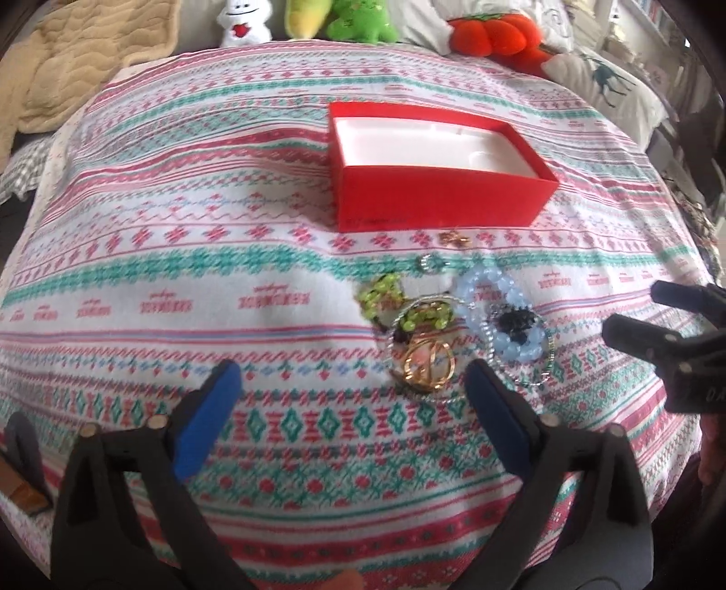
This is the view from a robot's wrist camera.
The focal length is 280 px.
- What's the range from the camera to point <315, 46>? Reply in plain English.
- The camera is separated from point <315, 46> by 0.329 m.
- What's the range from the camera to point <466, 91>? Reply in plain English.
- The camera is separated from point <466, 91> by 0.337 m.
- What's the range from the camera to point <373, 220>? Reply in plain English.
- The camera is separated from point <373, 220> by 0.187 m.
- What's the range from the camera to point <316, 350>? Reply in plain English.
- The camera is separated from point <316, 350> by 0.141 m.
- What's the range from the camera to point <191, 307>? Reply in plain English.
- The camera is separated from point <191, 307> by 0.143 m.
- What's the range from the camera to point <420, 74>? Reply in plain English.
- The camera is separated from point <420, 74> by 0.331 m.
